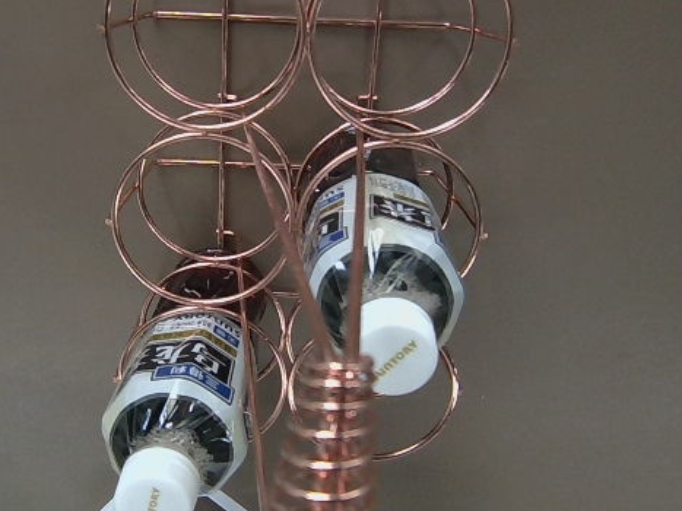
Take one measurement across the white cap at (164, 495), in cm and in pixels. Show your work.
Physical size ≈ 3.2 cm
Edges: (118, 480), (193, 505)
Size in pixels = √((193 − 118)² + (505 − 480)²) = 79 px
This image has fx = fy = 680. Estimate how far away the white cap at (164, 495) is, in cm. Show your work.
Distance from the camera = focal length × physical size / size in pixels = 680 × 3.2 / 79 = 27.5 cm
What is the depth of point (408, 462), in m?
0.512
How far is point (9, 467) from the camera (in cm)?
52.2
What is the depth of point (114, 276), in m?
0.462
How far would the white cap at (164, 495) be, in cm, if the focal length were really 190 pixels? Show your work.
Distance from the camera = focal length × physical size / size in pixels = 190 × 3.2 / 79 = 7.7 cm
